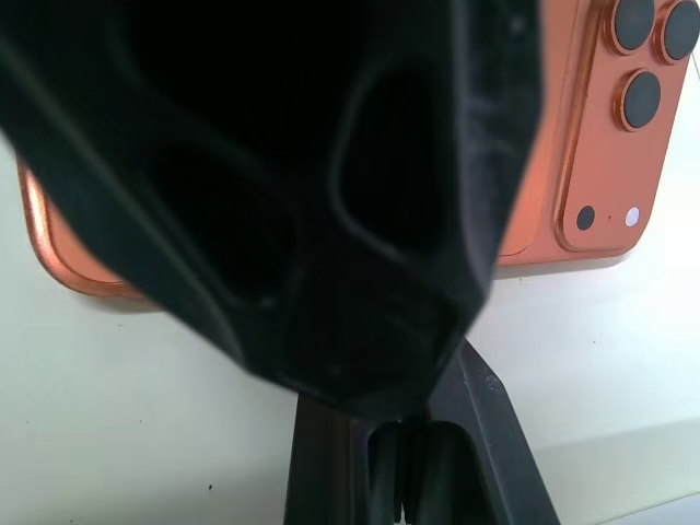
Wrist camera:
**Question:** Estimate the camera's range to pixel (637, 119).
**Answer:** Somewhere near 13.0 cm.

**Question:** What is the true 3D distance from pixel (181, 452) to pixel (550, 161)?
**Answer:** It's about 12.2 cm.

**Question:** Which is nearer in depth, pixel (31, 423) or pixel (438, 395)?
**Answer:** It looks like pixel (438, 395) is nearer.

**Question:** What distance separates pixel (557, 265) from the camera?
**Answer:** I'd say 15.2 cm.

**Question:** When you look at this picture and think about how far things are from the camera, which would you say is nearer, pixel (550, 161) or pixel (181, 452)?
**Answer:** Pretty sure it's pixel (181, 452).

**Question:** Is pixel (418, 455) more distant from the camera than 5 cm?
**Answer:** Yep.

